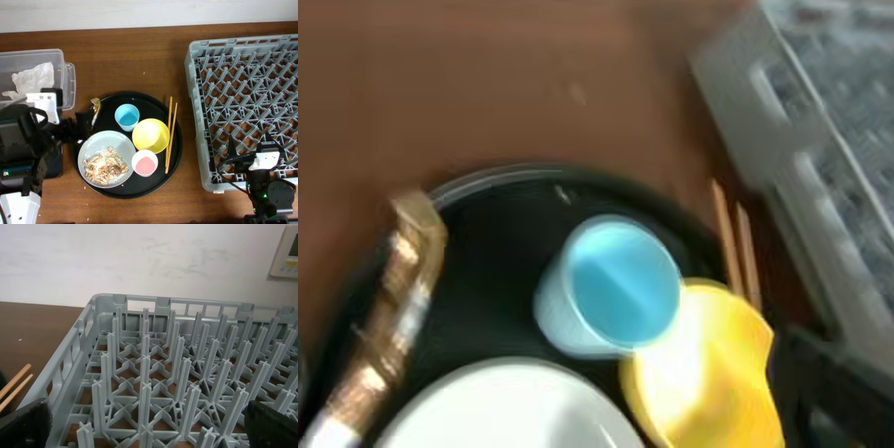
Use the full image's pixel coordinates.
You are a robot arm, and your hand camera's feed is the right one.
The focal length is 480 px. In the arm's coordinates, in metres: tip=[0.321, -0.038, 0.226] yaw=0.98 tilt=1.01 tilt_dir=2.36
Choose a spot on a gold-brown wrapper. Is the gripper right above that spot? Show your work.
Gold-brown wrapper: pixel (398, 315)
Spot straight below the gripper: (425, 420)
Gap right in the picture ~ -0.024 m
Gap up in the picture ~ 0.055 m
Picture right, in the arm's axes = (cos(yaw), sin(yaw)) = (cos(0.98), sin(0.98)) = (0.557, 0.830)
Picture up, in the arm's axes = (-sin(yaw), cos(yaw)) = (-0.830, 0.557)
Move = gap right * picture right + gap up * picture up = -0.024 * (0.557, 0.830) + 0.055 * (-0.830, 0.557) = (-0.059, 0.011) m
Goal = tip + move = (0.321, -0.038) + (-0.059, 0.011) = (0.262, -0.027) m
Distance to move = sqrt((-0.059)**2 + 0.011**2) = 0.060 m
Lined up (within 0.02 m)? 0.060 >= 0.02, so no
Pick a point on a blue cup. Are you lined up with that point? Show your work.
Blue cup: pixel (610, 286)
Spot straight below the gripper: (425, 420)
Gap right in the picture ~ 0.116 m
Gap up in the picture ~ 0.089 m
Picture right, in the arm's axes = (cos(yaw), sin(yaw)) = (cos(0.98), sin(0.98)) = (0.557, 0.830)
Picture up, in the arm's axes = (-sin(yaw), cos(yaw)) = (-0.830, 0.557)
Move = gap right * picture right + gap up * picture up = 0.116 * (0.557, 0.830) + 0.089 * (-0.830, 0.557) = (-0.009, 0.146) m
Goal = tip + move = (0.321, -0.038) + (-0.009, 0.146) = (0.312, 0.108) m
Distance to move = sqrt((-0.009)**2 + 0.146**2) = 0.146 m
Lined up (within 0.02 m)? 0.146 >= 0.02, so no
